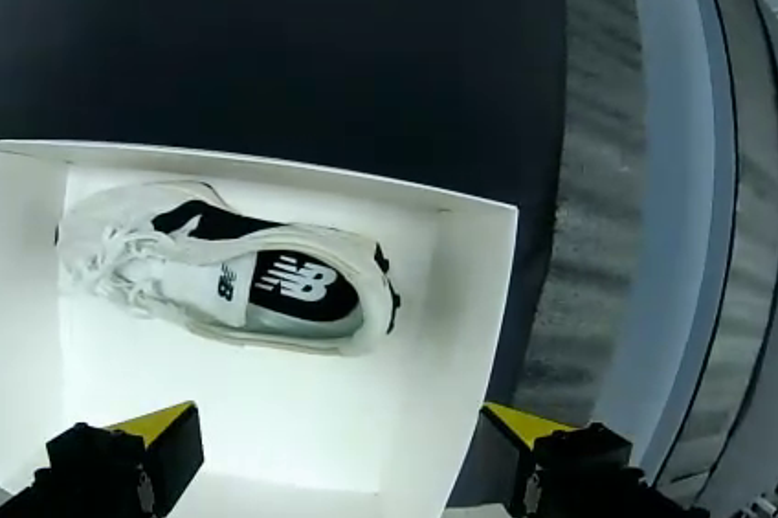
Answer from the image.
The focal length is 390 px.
- Which direction word would guide someone correctly about where the white shoebox is relative to the shoe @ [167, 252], right or left?
- right
- Someone sharing the camera's viewpoint is told to glance toward the shoe. With 12 o'clock straight ahead, should they glance nearer 9 o'clock or 3 o'clock?
- 9 o'clock
- If the robot must leave behind whichever item appears nearer the bottom of the photo, which of the shoe or the white shoebox does it take?
- the shoe
